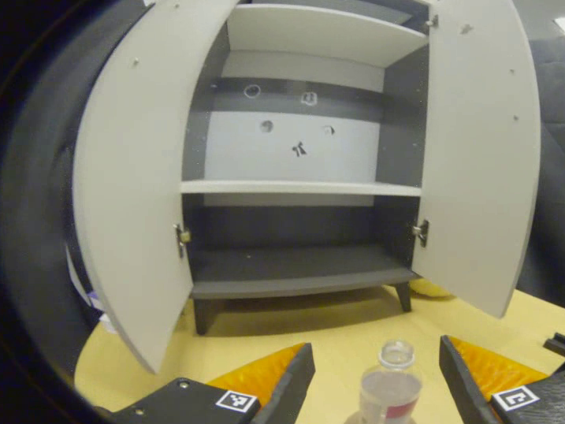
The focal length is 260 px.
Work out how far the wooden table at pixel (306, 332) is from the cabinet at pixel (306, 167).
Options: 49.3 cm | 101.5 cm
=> 49.3 cm
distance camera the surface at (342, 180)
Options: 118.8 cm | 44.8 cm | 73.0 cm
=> 73.0 cm
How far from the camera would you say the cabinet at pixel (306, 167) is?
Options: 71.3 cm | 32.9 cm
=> 71.3 cm
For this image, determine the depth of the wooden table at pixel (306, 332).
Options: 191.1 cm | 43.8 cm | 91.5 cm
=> 43.8 cm
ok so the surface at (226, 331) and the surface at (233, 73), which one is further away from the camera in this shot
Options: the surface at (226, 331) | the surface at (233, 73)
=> the surface at (233, 73)
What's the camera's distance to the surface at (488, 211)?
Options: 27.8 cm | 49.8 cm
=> 27.8 cm
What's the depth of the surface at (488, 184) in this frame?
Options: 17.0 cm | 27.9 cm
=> 27.9 cm
